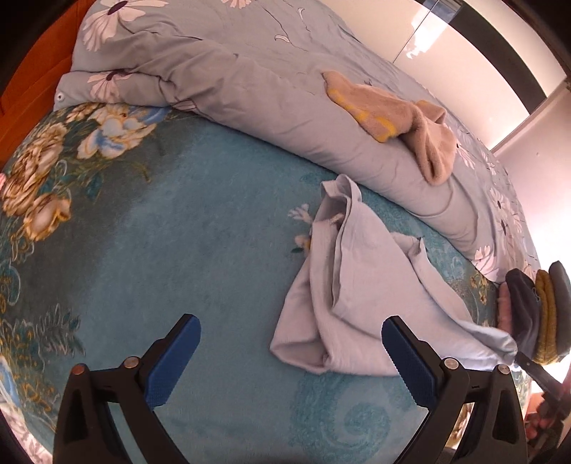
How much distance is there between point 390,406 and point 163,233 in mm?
361

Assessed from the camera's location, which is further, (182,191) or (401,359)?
(182,191)

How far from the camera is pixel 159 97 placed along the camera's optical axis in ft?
0.879

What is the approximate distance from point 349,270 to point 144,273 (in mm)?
217

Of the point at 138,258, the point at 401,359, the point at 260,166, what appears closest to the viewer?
the point at 401,359

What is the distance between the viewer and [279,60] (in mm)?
376

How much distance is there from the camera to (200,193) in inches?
9.70

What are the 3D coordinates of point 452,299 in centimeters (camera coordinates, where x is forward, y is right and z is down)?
(26.7, 26.3, 8.5)

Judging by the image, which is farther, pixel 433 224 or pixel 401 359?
pixel 433 224

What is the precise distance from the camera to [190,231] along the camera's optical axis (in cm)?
22.8

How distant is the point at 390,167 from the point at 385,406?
347 mm

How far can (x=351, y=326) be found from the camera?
0.208 m

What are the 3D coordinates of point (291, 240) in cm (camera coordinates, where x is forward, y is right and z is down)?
(25.6, 0.5, -0.7)

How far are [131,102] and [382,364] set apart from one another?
56.5 centimetres

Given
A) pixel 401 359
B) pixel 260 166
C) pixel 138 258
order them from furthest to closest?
pixel 260 166
pixel 138 258
pixel 401 359

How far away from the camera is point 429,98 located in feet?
2.148

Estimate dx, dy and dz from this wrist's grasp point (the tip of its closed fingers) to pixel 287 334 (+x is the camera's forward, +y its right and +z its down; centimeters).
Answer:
(6.8, 0.0, 5.0)

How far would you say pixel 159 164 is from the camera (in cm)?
24.3

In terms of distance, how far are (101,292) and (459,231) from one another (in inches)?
22.33

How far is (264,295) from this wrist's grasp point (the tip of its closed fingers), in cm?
10.0

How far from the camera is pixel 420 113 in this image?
27.7 centimetres

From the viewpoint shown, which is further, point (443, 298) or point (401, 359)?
point (443, 298)

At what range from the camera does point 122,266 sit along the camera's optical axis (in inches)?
7.52

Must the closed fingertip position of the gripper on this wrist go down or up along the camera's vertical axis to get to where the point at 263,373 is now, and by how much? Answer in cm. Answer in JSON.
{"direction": "down", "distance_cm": 9.5}

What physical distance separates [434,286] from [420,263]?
4.3 centimetres

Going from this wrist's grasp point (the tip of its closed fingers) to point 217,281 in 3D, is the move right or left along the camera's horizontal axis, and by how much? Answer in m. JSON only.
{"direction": "left", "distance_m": 0.072}

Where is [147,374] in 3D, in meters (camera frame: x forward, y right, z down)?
(0.055, -0.048, 0.044)
